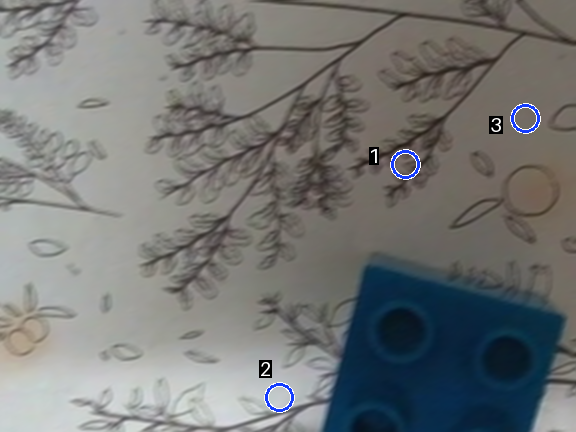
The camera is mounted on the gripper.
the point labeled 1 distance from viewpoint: 13 centimeters.
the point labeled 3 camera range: 13 centimeters.
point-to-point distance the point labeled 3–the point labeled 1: 2 centimeters.
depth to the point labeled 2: 14 centimeters.
